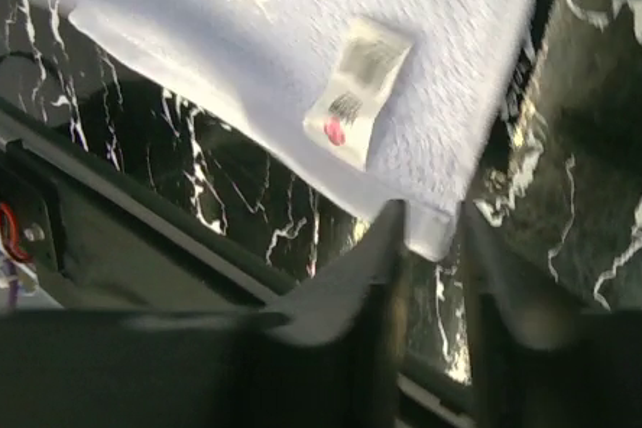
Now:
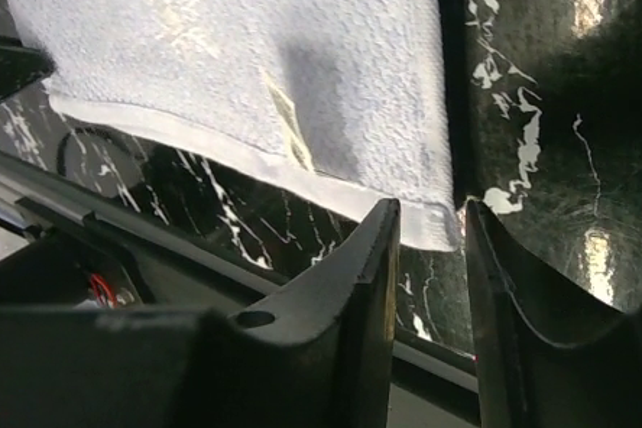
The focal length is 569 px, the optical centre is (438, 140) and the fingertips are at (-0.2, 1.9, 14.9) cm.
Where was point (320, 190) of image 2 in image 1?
[320, 170]
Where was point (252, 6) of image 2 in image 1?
out of view
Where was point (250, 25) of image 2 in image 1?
[325, 7]
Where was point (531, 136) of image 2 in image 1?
[528, 167]
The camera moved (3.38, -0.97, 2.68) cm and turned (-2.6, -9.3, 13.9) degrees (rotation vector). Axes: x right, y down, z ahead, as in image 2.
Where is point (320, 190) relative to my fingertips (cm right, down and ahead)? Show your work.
In image 1: (320, 170)
Lens distortion: small
Corrected for the turn = (320, 170) rotated by (2.6, 9.3, -13.9) degrees = (421, 160)
Disparity in x = 421 − 320 = 101 px
Pixels from centre = 421 − 438 = -17 px
Depth = (focal length × move right − pixels from centre × move ahead) / disparity = (569 × 3.38 − (-17) × 2.68) / 101 = (1923.22 − (-45.56)) / 101 = 1968.78 / 101 = 19.5 cm
Right of the camera = (x − centre x) × depth / focal length = (320 − 438) × 19.5 / 569 = -4.0 cm
Down from the camera = (y − centre y) × depth / focal length = (190 − 140) × 19.5 / 569 = 1.7 cm
From the fingertips = (right, down, depth) − fingertips = (-4.0, 1.7, 19.5) − (-0.2, 1.9, 14.9) = (-3.8, -0.2, 4.6) cm
Would closing now pinch that exact spot? no
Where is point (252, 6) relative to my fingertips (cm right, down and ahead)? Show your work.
In image 1: out of view, so can't triangulate
Depth by eye ≈ 16.9 cm
Right of the camera = (x − centre x) × depth / focal length = (252 − 438) × 16.9 / 569 = -5.5 cm
Down from the camera = (y − centre y) × depth / focal length = (6 − 140) × 16.9 / 569 = -4.0 cm
From the fingertips = (right, down, depth) − fingertips = (-5.5, -4.0, 16.9) − (-0.2, 1.9, 14.9) = (-5.3, -5.9, 2.0) cm
Would closing now pinch that exact spot? no
